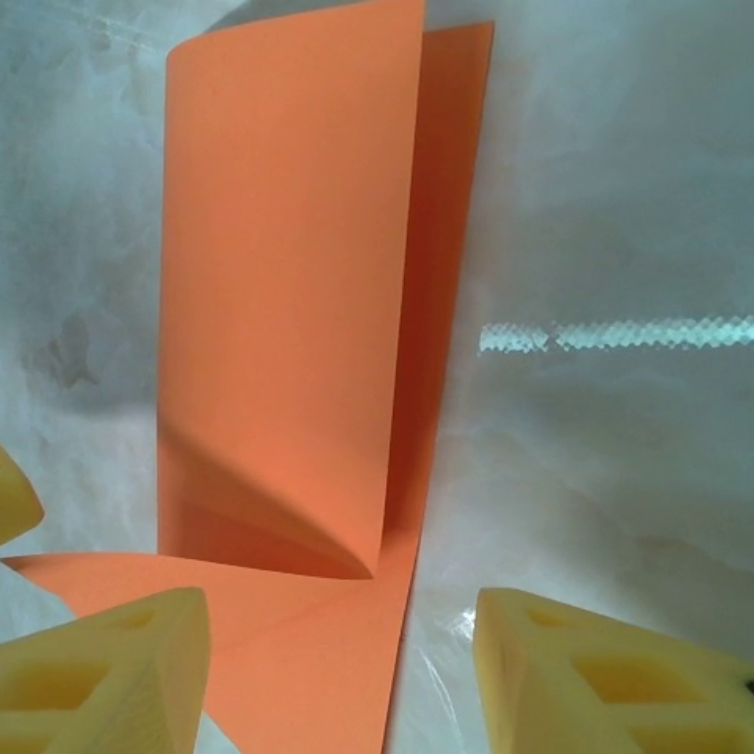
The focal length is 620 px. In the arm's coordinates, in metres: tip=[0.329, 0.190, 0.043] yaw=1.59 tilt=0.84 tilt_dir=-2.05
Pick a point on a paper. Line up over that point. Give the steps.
Paper: at (285, 283)
Going straight down, the gripper lands at: (466, 558)
Gap right in the image ≈ -0.040 m
Gap up in the image ≈ 0.053 m
Image right, in the arm's axes = (cos(yaw), sin(yaw)) = (cos(1.59), sin(1.59)) = (-0.019, 1.000)
Image up, in the arm's axes = (-sin(yaw), cos(yaw)) = (-1.000, -0.019)
Move = gap right · image right + gap up · image up = -0.040 · (-0.019, 1.000) + 0.053 · (-1.000, -0.019) = (-0.052, -0.041) m
New position = tip + move = (0.329, 0.190) + (-0.052, -0.041) = (0.277, 0.149) m
Length of the move = √((-0.052)² + (-0.041)²) = 0.066 m
Lined up before the move (within 0.02 m)? 0.066 ≥ 0.02, so no
